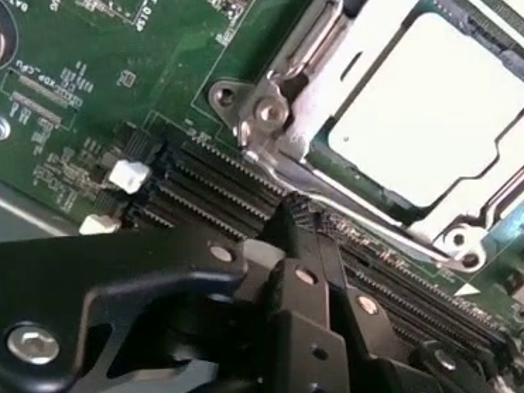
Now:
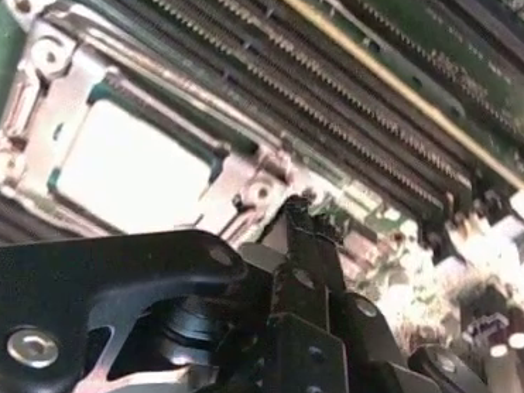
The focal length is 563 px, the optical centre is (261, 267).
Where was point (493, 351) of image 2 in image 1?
out of view
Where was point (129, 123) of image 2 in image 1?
[452, 41]
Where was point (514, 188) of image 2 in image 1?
out of view
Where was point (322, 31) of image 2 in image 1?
out of view
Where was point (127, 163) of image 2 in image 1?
[433, 95]
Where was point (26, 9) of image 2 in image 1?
out of view
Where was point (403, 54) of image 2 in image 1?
out of view
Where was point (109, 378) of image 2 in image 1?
on the gripper
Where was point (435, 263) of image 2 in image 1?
out of view
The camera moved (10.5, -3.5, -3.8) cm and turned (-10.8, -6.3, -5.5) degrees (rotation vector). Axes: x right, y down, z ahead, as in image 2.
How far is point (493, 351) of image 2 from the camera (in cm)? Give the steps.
In image 1: out of view, so can't triangulate
Depth by eye ~ 19.0 cm
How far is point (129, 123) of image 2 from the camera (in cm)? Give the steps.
In image 1: (452, 41)
Lens distortion: small
With the camera's turn undone = (452, 41) rotated by (10.8, 6.3, 5.5) degrees = (578, -83)
Disparity in x = 578 - 129 = 449 px
Pixels from centre = 578 - 261 = 317 px
Depth = (focal length * move right - pixels from centre * move ahead) / disparity = (563 * 10.5 - 317 * (-3.8)) / 449 = (5911.5 - (-1204.6)) / 449 = 7116.1 / 449 = 15.8 cm
